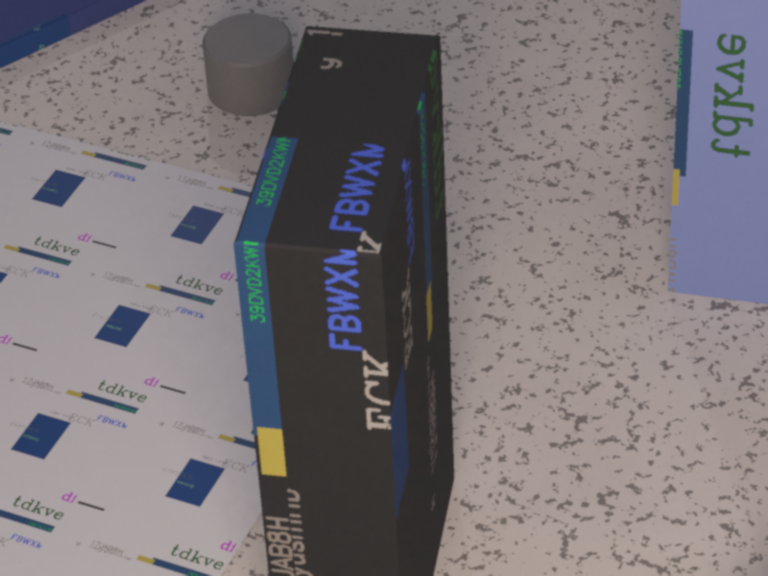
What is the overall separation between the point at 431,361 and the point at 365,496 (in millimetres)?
61

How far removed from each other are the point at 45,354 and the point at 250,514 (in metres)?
0.105

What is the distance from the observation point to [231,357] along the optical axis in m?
0.858

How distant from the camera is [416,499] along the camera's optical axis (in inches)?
28.66

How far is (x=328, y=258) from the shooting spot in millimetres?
632

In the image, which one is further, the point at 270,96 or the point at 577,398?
the point at 270,96

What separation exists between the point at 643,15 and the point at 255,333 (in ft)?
1.257

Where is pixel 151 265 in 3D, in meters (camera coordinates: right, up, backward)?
(-0.082, 0.008, -0.894)

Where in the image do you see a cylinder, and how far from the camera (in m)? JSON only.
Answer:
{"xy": [248, 63], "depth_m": 0.939}

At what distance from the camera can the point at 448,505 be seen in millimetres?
805

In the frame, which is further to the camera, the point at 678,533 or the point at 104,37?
the point at 104,37

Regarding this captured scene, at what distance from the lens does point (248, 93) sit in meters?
0.947

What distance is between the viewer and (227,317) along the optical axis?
2.863 ft

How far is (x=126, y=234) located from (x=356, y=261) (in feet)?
0.950

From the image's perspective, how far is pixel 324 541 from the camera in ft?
2.307

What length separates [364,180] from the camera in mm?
649

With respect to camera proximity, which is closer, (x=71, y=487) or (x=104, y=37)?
(x=71, y=487)

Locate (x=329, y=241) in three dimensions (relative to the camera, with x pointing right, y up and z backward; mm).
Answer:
(-13, 12, -632)
